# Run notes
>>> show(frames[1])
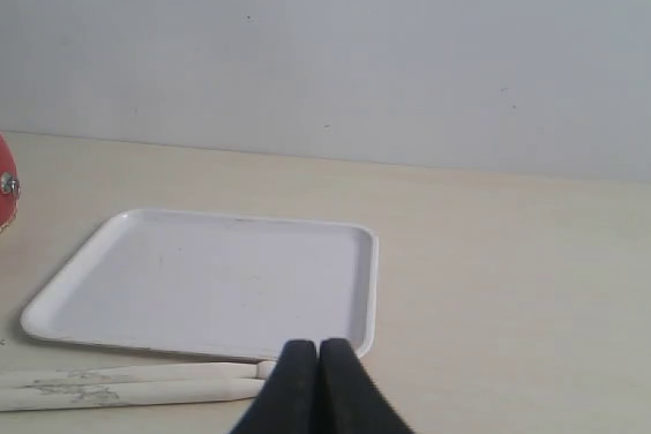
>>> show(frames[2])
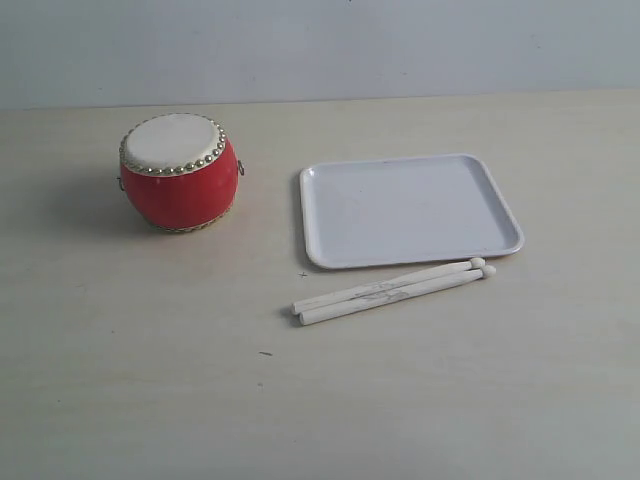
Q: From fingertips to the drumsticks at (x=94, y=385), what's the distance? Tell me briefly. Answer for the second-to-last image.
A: 0.303 m in a straight line.
